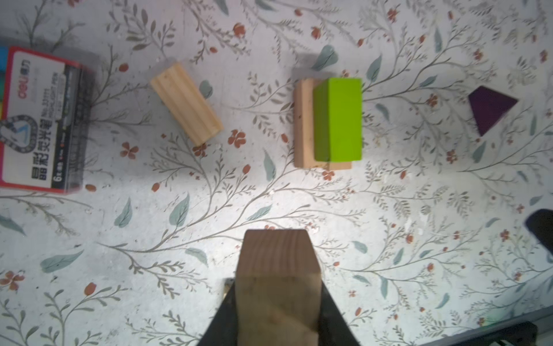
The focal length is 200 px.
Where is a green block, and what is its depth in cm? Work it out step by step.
Pixel: (337, 95)
Edges: (313, 120), (361, 119)
Size in pixels = sqrt((361 - 313)^2 + (120 - 119)^2) = 48 px
Actual size ≈ 3.8 cm
Depth = focal length * actual size / size in pixels = 200 * 3.8 / 48 = 15.8 cm
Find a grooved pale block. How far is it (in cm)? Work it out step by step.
Pixel: (279, 284)
Edges: (235, 287), (321, 287)
Size in pixels = 321 - 235 = 86 px
Actual size ≈ 2.9 cm
Depth = focal length * actual size / size in pixels = 200 * 2.9 / 86 = 6.7 cm
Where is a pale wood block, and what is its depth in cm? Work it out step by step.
Pixel: (175, 88)
Edges: (172, 114), (201, 94)
Size in pixels = sqrt((201 - 172)^2 + (114 - 94)^2) = 35 px
Actual size ≈ 2.8 cm
Depth = focal length * actual size / size in pixels = 200 * 2.8 / 35 = 16.0 cm
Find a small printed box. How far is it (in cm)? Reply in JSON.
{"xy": [47, 83], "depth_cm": 13.9}
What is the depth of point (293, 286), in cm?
6.5
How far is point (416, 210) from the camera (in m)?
0.25
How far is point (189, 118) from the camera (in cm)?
16.6
